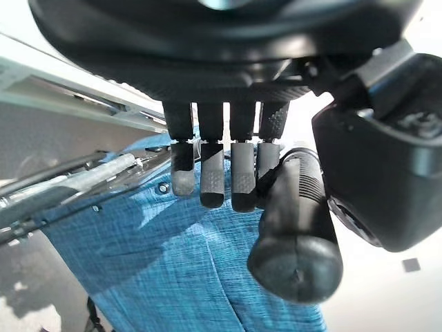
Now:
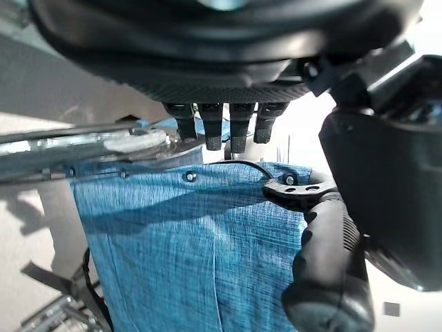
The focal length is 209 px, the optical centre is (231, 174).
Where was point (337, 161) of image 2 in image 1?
on the gripper
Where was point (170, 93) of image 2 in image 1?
on the gripper
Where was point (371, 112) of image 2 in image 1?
on the gripper
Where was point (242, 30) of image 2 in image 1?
on the gripper
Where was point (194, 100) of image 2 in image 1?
on the gripper
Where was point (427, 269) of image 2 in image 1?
on the gripper
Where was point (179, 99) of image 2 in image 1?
on the gripper
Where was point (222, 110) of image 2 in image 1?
on the gripper
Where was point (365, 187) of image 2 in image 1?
on the gripper
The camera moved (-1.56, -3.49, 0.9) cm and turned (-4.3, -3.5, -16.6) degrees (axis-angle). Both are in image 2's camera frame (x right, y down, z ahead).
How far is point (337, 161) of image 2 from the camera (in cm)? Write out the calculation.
Same point in image 1: it moves with the camera, so can't triangulate
Depth by eye ≈ 7.0 cm
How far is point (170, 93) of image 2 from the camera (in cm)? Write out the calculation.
Same point in image 1: it moves with the camera, so can't triangulate
Depth by eye ≈ 7.7 cm
